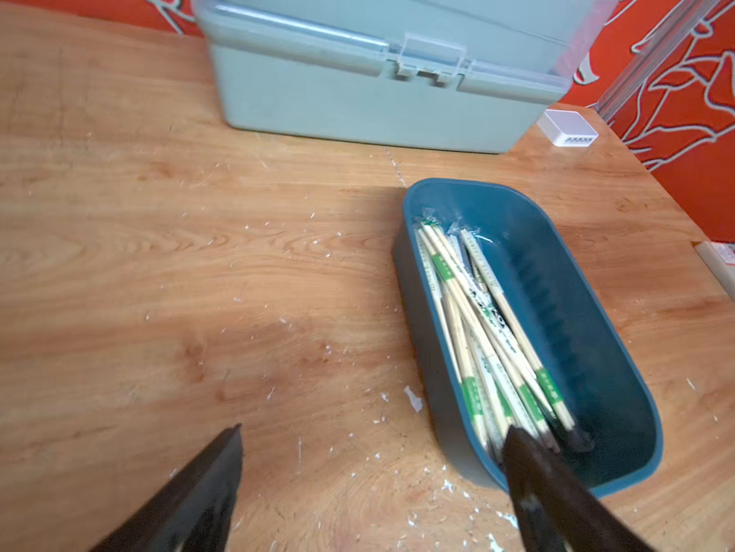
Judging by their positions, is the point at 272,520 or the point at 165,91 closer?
the point at 272,520

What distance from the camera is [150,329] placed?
221 mm

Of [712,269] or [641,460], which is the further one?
[712,269]

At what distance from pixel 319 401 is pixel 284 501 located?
0.058 meters

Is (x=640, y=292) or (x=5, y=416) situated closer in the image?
(x=5, y=416)

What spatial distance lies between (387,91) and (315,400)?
0.951 feet

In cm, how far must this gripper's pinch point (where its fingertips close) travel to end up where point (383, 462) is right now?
14.3

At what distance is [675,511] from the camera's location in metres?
0.259

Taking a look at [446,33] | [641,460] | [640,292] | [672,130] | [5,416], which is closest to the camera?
[5,416]

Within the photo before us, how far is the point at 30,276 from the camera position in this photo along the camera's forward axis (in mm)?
216

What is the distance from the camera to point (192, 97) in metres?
0.347

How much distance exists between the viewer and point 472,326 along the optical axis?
0.279 m

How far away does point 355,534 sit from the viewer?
19.5 centimetres

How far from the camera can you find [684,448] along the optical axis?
0.293 meters

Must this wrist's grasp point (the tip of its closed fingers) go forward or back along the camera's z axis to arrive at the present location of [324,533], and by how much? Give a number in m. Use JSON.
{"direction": "forward", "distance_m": 0.094}

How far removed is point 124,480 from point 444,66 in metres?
0.394

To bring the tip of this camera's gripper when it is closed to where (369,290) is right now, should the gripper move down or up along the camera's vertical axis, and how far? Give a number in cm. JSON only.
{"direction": "up", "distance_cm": 3.6}

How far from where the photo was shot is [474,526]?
214 mm

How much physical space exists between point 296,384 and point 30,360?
0.537 feet

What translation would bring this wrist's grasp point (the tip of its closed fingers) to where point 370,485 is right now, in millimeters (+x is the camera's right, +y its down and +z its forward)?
(2, 83, 113)

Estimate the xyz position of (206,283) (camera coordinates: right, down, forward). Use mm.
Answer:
(-129, 5, 248)

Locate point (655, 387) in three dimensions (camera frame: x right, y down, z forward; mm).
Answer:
(295, 107, 317)

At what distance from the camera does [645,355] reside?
33.5 cm

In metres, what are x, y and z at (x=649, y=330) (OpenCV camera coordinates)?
(0.327, 0.059, 0.357)

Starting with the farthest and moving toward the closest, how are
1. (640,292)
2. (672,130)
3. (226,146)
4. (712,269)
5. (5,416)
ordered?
(672,130)
(712,269)
(640,292)
(226,146)
(5,416)

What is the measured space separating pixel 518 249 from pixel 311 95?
267 millimetres

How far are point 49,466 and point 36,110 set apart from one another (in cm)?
29.8
